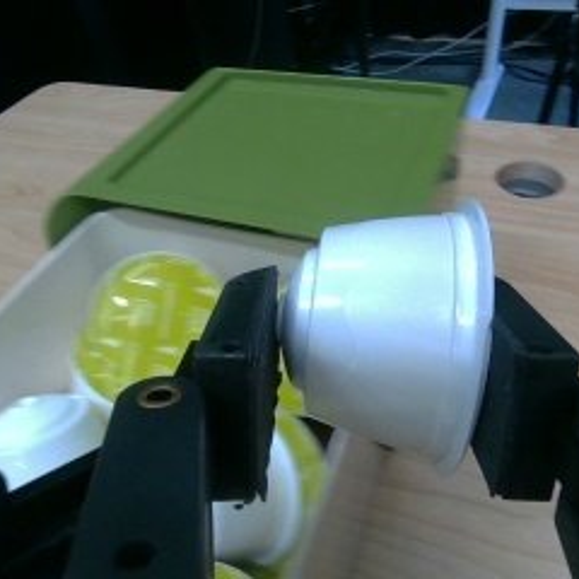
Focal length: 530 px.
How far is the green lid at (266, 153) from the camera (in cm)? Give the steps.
Real size ≈ 14.3 cm
Edges: (108, 157), (450, 150)
Size in the image = √((450 - 108)² + (157 - 150)²) = 342 px
Depth = focal length × real size / size in the image = 530 × 14.3 / 342 = 22.2 cm
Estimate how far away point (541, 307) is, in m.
0.309
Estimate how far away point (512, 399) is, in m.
0.072
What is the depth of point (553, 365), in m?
0.070
